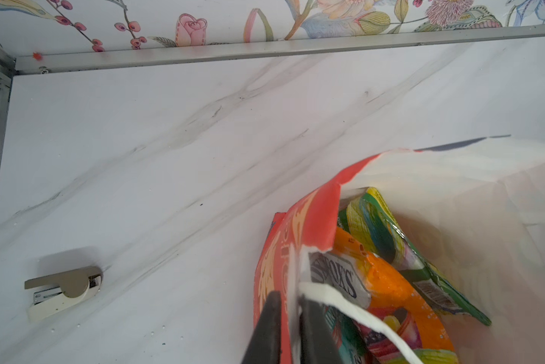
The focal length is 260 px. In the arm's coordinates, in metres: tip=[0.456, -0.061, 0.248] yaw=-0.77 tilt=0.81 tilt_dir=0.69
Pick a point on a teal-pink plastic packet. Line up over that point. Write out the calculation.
Teal-pink plastic packet: pixel (350, 345)
Spot straight below the gripper: (291, 306)
Error right in the image: about 0.062 m
Error up in the image: about -0.046 m
Image right, in the arm's axes = (cos(yaw), sin(yaw)) = (cos(-0.77), sin(-0.77)) = (0.718, -0.696)
Image up, in the arm's axes = (-sin(yaw), cos(yaw)) = (0.696, 0.718)
Move = error right * image right + error up * image up = 0.062 * (0.718, -0.696) + (-0.046) * (0.696, 0.718) = (0.013, -0.076) m
New position = tip + move = (0.456, -0.061) + (0.013, -0.076) = (0.469, -0.137) m
Length of the move = sqrt(0.013^2 + (-0.076)^2) = 0.077 m
Lined up to begin with (within 0.02 m)? 0.077 >= 0.02, so no
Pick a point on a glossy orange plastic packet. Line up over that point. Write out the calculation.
Glossy orange plastic packet: pixel (391, 289)
Spot straight below the gripper: (291, 306)
Error right in the image: about 0.075 m
Error up in the image: about -0.003 m
Image right, in the arm's axes = (cos(yaw), sin(yaw)) = (cos(-0.77), sin(-0.77)) = (0.718, -0.696)
Image up, in the arm's axes = (-sin(yaw), cos(yaw)) = (0.696, 0.718)
Move = error right * image right + error up * image up = 0.075 * (0.718, -0.696) + (-0.003) * (0.696, 0.718) = (0.052, -0.054) m
New position = tip + move = (0.456, -0.061) + (0.052, -0.054) = (0.508, -0.115) m
Length of the move = sqrt(0.052^2 + (-0.054)^2) = 0.075 m
Lined up to begin with (within 0.02 m)? 0.075 >= 0.02, so no
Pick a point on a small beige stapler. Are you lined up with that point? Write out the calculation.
Small beige stapler: pixel (62, 291)
Spot straight below the gripper: (291, 306)
Error right in the image: about -0.214 m
Error up in the image: about -0.014 m, ignoring height (the point only appears above the landing spot because of the viewpoint)
Image right, in the arm's axes = (cos(yaw), sin(yaw)) = (cos(-0.77), sin(-0.77)) = (0.718, -0.696)
Image up, in the arm's axes = (-sin(yaw), cos(yaw)) = (0.696, 0.718)
Move = error right * image right + error up * image up = -0.214 * (0.718, -0.696) + (-0.014) * (0.696, 0.718) = (-0.163, 0.139) m
New position = tip + move = (0.456, -0.061) + (-0.163, 0.139) = (0.293, 0.078) m
Length of the move = sqrt((-0.163)^2 + 0.139^2) = 0.214 m
Lined up (within 0.02 m)? 0.214 >= 0.02, so no
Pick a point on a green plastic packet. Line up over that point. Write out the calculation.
Green plastic packet: pixel (383, 227)
Spot straight below the gripper: (291, 306)
Error right in the image: about 0.081 m
Error up in the image: about 0.037 m
Image right, in the arm's axes = (cos(yaw), sin(yaw)) = (cos(-0.77), sin(-0.77)) = (0.718, -0.696)
Image up, in the arm's axes = (-sin(yaw), cos(yaw)) = (0.696, 0.718)
Move = error right * image right + error up * image up = 0.081 * (0.718, -0.696) + 0.037 * (0.696, 0.718) = (0.084, -0.030) m
New position = tip + move = (0.456, -0.061) + (0.084, -0.030) = (0.540, -0.091) m
Length of the move = sqrt(0.084^2 + (-0.030)^2) = 0.089 m
Lined up to begin with (within 0.02 m)? 0.089 >= 0.02, so no
